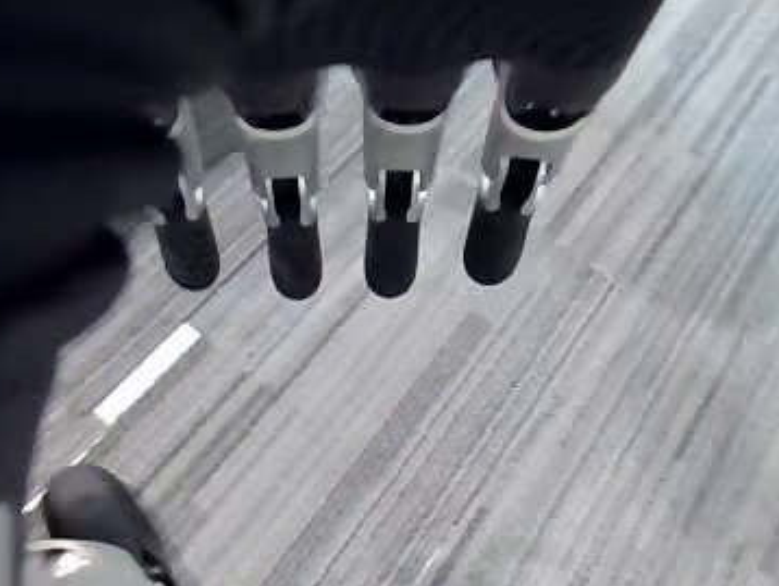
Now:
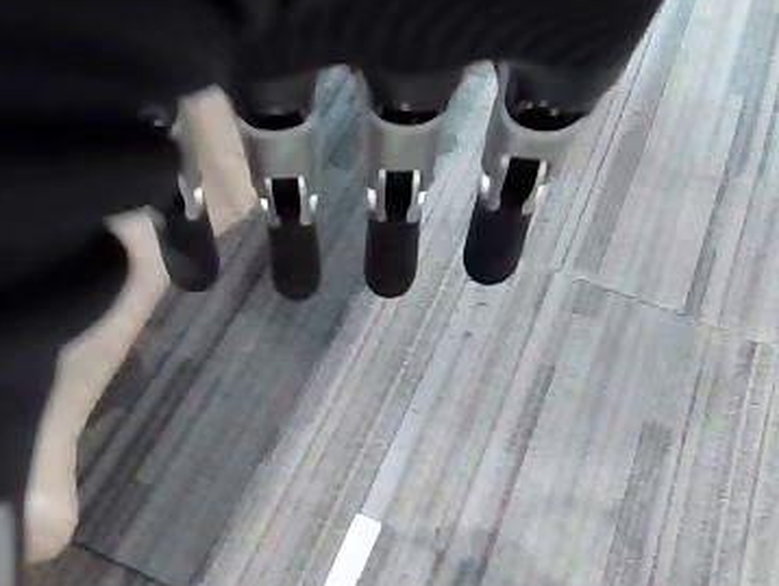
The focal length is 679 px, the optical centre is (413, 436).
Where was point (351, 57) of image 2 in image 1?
on the gripper
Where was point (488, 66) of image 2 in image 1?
on the gripper
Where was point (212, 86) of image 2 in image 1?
on the gripper
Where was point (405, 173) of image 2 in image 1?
on the gripper
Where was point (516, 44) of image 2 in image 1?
on the gripper
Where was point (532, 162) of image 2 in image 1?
on the gripper
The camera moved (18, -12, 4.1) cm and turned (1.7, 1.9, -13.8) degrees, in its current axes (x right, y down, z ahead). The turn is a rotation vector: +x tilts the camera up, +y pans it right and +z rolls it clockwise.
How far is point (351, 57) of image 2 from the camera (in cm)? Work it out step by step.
Match in image 1: it moves with the camera, so can't triangulate
Estimated depth: about 7.8 cm
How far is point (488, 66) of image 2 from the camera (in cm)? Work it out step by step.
Match in image 1: it moves with the camera, so can't triangulate
Estimated depth: about 7.5 cm
